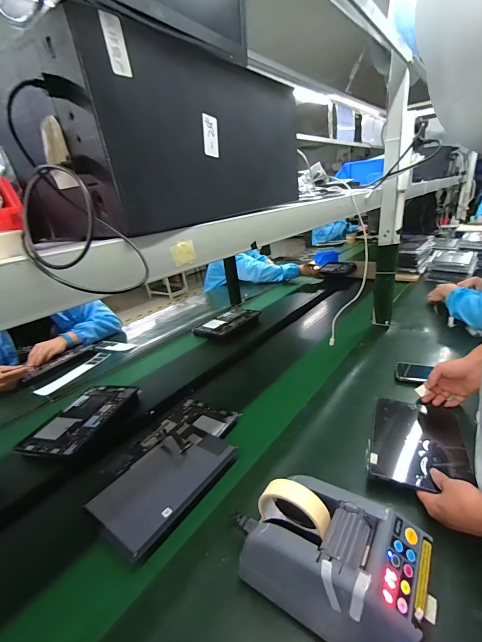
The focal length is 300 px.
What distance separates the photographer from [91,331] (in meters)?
1.266

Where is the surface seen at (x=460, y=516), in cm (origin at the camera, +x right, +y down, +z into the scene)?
(30.2, 27.1, 38.2)

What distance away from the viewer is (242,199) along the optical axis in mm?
460

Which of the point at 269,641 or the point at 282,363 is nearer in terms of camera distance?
the point at 269,641

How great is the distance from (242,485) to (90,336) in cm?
95.9

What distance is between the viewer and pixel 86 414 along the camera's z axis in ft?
2.581

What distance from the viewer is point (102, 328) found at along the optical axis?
4.285 ft

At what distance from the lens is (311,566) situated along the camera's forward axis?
0.976 ft

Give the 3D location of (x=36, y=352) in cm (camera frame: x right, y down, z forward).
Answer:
(-71.5, 11.6, 109.8)

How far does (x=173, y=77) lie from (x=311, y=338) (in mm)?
1308

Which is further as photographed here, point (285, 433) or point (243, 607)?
point (285, 433)

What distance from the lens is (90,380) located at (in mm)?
1051

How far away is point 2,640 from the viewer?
37.9 centimetres

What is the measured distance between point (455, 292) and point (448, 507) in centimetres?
84.5

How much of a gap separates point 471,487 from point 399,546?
0.185 m

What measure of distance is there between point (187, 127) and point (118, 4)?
19.6 centimetres

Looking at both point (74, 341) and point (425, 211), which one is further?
point (425, 211)

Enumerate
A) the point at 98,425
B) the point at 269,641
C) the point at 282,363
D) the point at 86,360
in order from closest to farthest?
the point at 269,641, the point at 98,425, the point at 86,360, the point at 282,363

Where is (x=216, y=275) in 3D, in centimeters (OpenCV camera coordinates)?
(-15.0, -27.9, 195.4)

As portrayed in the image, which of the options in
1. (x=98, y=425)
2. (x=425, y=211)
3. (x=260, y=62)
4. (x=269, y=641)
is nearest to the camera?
(x=269, y=641)

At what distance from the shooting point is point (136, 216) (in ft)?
1.069

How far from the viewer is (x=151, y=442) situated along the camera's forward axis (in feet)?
2.138

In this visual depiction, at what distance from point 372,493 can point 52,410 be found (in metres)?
0.866
